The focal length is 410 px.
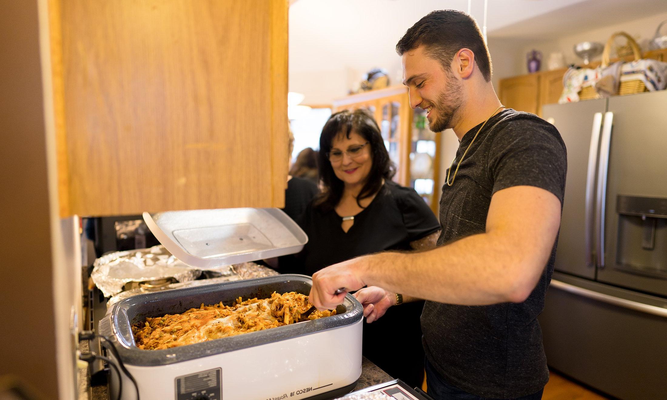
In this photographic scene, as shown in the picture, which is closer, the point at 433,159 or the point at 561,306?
the point at 561,306

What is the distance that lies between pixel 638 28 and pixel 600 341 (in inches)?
95.0

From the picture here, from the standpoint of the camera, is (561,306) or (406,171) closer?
(561,306)

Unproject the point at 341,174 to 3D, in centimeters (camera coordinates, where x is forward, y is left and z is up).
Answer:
(194, -4, 12)

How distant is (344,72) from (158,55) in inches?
208

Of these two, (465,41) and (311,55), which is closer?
(465,41)

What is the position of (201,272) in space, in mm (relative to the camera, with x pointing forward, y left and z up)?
(1804, 581, -317)

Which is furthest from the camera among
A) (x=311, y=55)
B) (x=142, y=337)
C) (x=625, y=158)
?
(x=311, y=55)

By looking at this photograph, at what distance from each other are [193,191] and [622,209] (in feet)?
8.52

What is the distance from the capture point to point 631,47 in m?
2.87

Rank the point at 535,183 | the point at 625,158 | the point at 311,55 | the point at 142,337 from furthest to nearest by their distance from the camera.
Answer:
the point at 311,55 → the point at 625,158 → the point at 142,337 → the point at 535,183

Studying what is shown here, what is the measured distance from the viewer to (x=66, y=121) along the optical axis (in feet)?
1.87

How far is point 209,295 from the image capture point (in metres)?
1.23

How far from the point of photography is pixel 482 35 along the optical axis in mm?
1156

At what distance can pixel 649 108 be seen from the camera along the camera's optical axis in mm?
2285

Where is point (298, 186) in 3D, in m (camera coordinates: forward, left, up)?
(2.44, 0.21, 0.08)

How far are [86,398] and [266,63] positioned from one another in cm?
83

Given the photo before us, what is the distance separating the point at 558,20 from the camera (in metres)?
3.32

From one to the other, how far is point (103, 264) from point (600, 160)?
2.71 m

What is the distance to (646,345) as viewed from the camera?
2.33 metres

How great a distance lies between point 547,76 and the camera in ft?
11.7

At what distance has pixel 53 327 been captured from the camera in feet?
1.69

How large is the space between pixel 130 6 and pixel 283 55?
0.79 ft
